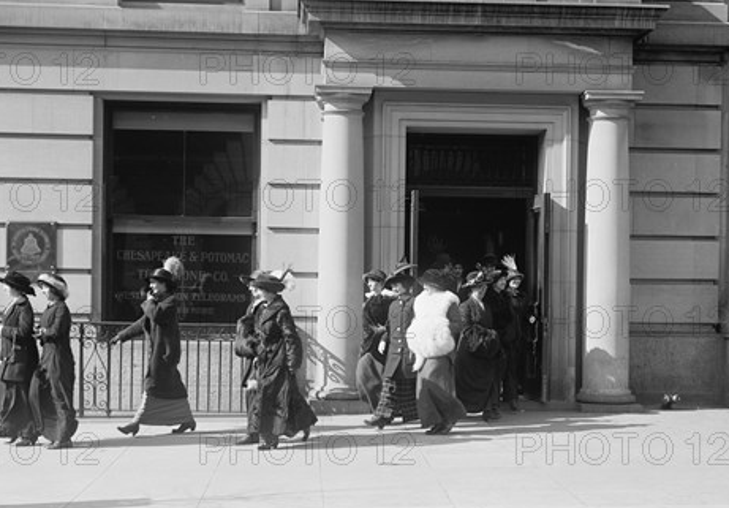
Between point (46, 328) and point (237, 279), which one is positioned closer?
point (46, 328)

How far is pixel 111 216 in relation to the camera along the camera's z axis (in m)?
16.4

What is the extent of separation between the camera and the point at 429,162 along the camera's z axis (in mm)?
16820

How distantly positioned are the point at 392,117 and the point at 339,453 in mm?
5264

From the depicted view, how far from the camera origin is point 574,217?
636 inches

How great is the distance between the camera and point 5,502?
32.3 feet

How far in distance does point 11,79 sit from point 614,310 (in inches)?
334

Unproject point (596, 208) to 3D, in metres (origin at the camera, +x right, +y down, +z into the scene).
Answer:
(3.04, -0.60, 15.78)

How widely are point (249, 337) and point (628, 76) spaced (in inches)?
249

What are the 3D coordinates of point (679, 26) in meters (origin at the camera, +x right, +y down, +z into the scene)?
(4.27, -3.09, 16.39)

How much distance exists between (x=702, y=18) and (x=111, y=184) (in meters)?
8.39

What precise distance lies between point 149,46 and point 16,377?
537cm

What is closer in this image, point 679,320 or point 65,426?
point 65,426

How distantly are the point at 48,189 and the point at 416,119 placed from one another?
4990mm

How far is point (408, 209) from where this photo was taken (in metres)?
16.3

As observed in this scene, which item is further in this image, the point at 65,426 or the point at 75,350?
the point at 75,350

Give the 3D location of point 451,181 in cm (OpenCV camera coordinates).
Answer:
(121, -101, 1678)

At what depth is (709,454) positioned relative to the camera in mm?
12572

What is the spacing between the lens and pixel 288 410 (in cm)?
1267

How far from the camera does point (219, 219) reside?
16530 millimetres

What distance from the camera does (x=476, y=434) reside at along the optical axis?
14.0 meters
